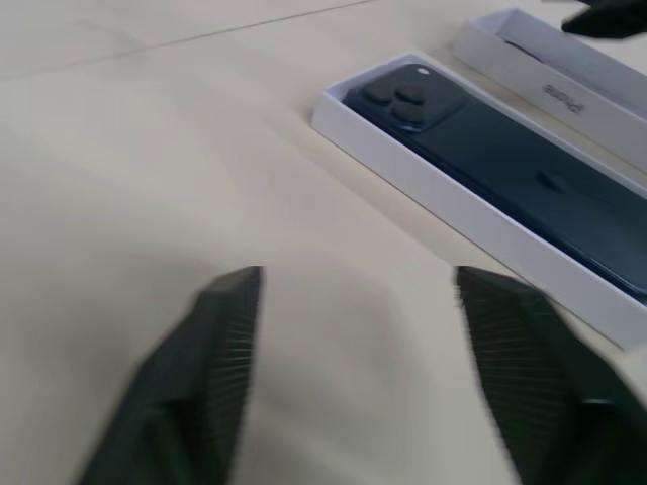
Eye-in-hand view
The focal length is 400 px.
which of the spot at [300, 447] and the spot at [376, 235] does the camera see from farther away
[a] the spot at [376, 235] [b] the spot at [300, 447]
[a]
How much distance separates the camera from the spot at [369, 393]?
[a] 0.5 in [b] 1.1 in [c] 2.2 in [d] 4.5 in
[d]
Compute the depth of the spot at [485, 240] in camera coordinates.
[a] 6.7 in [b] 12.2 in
[a]
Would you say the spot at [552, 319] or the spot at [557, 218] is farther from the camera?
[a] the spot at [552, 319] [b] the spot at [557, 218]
[b]
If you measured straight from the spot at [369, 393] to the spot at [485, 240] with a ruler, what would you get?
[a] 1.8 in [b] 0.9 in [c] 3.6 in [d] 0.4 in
[c]
